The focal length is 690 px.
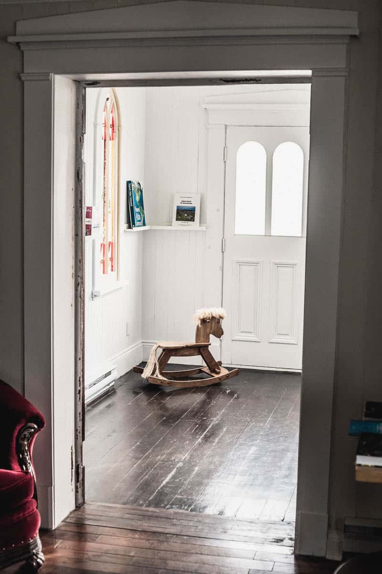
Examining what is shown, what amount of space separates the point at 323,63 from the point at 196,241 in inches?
157

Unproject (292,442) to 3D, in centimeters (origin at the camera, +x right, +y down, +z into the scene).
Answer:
(72, 110, 489)

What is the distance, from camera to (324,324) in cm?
319

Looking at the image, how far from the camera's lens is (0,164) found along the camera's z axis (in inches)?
137

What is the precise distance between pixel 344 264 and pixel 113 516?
1.79 meters

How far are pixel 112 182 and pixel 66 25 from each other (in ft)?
9.49

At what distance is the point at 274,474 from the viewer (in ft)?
14.1

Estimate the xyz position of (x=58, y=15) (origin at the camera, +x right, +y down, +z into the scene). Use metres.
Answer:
(-0.64, -1.32, 3.35)

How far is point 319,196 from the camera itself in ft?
10.3

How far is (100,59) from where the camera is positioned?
3334mm

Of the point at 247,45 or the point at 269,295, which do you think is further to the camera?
the point at 269,295

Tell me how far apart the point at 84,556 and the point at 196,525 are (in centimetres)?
63

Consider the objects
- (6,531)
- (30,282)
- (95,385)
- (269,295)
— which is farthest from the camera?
(269,295)

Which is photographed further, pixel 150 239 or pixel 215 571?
pixel 150 239

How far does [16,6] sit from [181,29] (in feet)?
2.83

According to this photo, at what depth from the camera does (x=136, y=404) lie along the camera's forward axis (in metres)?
5.68

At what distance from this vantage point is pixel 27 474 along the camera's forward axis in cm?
304

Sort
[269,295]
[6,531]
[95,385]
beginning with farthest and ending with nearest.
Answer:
[269,295] → [95,385] → [6,531]

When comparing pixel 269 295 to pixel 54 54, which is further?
pixel 269 295

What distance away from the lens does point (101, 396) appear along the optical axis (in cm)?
587

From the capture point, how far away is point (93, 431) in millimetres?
5047

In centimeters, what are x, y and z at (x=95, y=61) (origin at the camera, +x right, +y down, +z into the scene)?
(-46, -109, 334)

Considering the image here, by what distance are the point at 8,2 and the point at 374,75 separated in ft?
5.93
